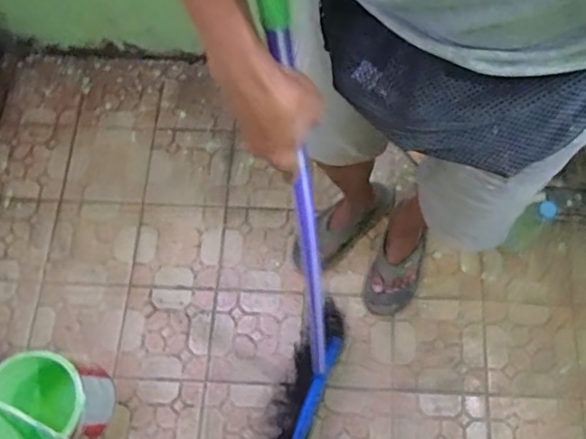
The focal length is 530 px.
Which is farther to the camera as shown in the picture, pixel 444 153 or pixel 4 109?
pixel 4 109

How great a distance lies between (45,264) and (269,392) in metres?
0.60

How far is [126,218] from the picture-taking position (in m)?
1.30

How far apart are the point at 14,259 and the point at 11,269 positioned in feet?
0.08

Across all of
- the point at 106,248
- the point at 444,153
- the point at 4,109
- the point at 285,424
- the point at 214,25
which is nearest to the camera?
the point at 214,25

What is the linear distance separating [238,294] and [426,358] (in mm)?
445

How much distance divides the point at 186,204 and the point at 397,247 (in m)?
0.52

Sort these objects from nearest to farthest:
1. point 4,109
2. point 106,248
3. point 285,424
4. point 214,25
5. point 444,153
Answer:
point 214,25
point 444,153
point 285,424
point 106,248
point 4,109

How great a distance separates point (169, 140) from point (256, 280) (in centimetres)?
42.4

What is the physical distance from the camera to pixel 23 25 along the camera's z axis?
52.59 inches

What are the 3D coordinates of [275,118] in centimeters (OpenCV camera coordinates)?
(-1.3, -7.5, 39.3)

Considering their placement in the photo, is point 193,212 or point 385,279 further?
point 193,212

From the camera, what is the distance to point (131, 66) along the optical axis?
1.43 m

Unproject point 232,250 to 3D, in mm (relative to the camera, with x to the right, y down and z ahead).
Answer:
(-140, 73, 1253)

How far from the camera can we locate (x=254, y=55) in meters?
0.36

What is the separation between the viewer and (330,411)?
3.624ft

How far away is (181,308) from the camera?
47.93 inches

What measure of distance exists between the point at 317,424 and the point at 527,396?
0.45 metres

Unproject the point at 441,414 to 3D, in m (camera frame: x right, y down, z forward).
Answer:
(0.315, 0.413, 1.092)

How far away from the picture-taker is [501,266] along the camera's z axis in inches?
46.19

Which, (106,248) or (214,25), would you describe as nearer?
(214,25)

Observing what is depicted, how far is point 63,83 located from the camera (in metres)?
1.42

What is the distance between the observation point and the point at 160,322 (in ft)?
3.97
